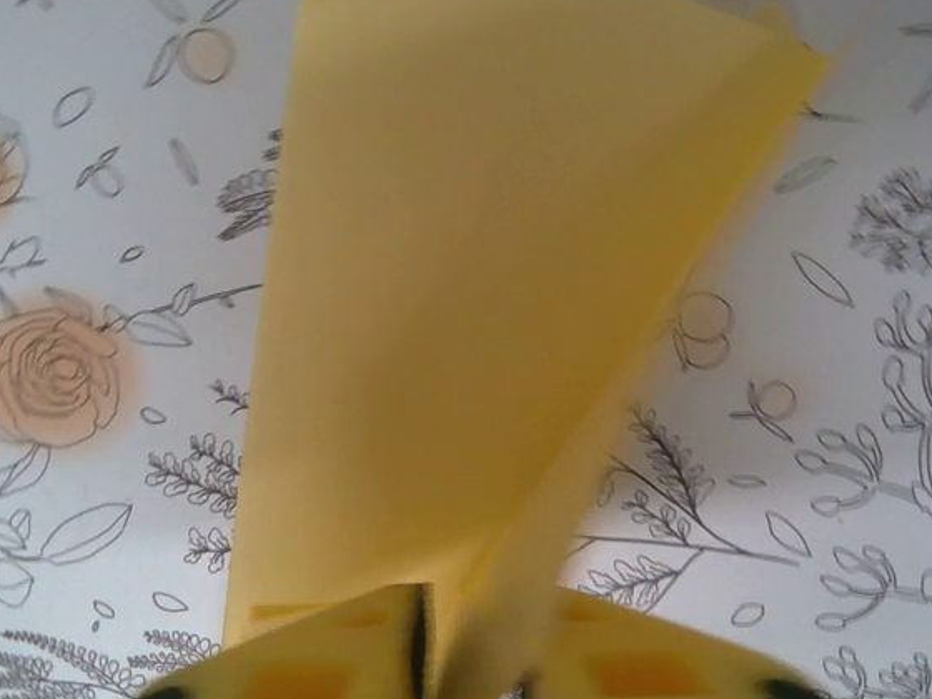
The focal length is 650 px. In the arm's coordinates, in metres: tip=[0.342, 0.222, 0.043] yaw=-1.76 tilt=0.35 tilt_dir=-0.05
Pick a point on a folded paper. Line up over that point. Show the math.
Folded paper: at (493, 300)
Where the gripper would land: (476, 543)
Error right in the picture ≈ 0.003 m
Error up in the picture ≈ 0.044 m
Picture right, in the arm's axes = (cos(yaw), sin(yaw)) = (cos(-1.76), sin(-1.76)) = (-0.188, -0.982)
Picture up, in the arm's axes = (-sin(yaw), cos(yaw)) = (0.982, -0.188)
Move = error right · picture right + error up · picture up = 0.003 · (-0.188, -0.982) + 0.044 · (0.982, -0.188) = (0.043, -0.011) m
Goal = tip + move = (0.342, 0.222) + (0.043, -0.011) = (0.385, 0.211) m
Distance to move = √(0.043² + (-0.011)²) = 0.044 m
Lined up before moving (within 0.02 m)? 0.044 ≥ 0.02, so no
